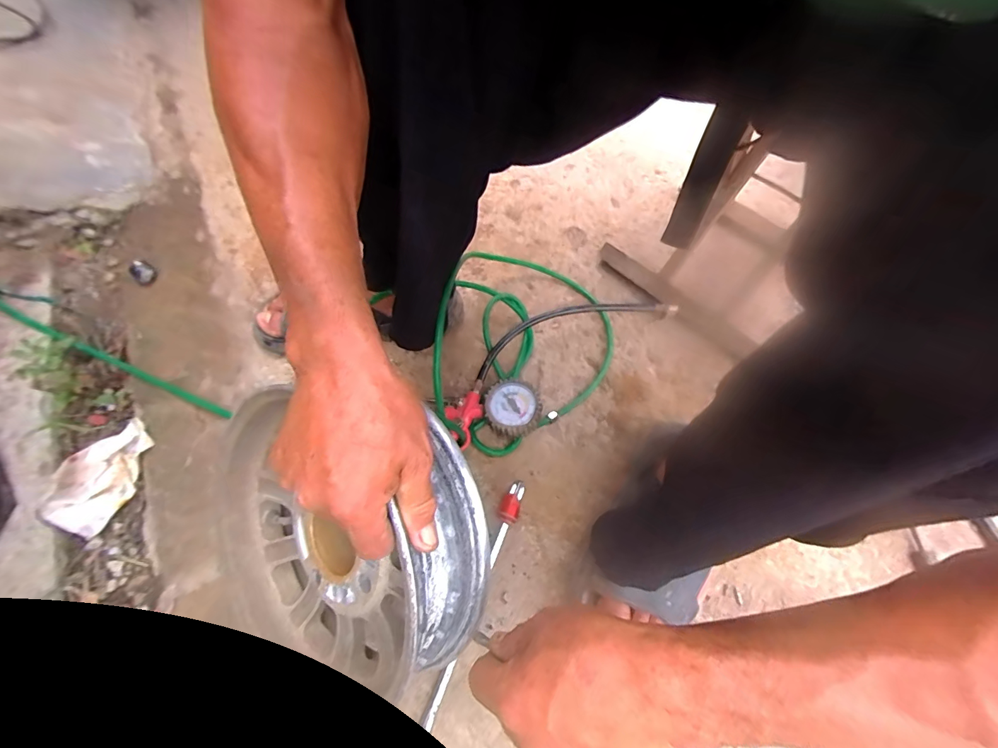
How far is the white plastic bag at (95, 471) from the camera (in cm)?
52.0
